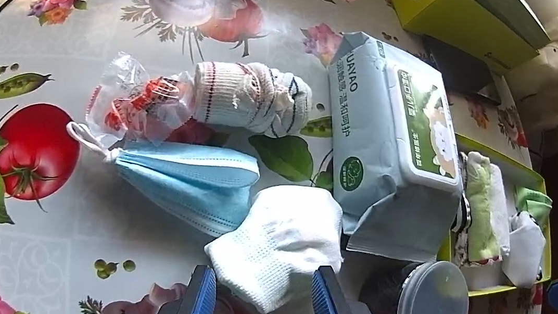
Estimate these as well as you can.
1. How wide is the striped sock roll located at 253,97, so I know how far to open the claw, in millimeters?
Somewhere near 45 millimeters.
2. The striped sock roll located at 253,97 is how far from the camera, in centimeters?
Estimated at 18.9 centimeters.
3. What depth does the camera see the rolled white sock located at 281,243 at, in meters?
About 0.176 meters from the camera.
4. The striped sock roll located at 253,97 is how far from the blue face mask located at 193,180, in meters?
Straight line: 0.062 meters.
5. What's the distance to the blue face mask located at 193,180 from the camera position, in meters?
Close to 0.183 meters.
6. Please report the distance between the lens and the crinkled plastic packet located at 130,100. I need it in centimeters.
17.8 centimeters from the camera.
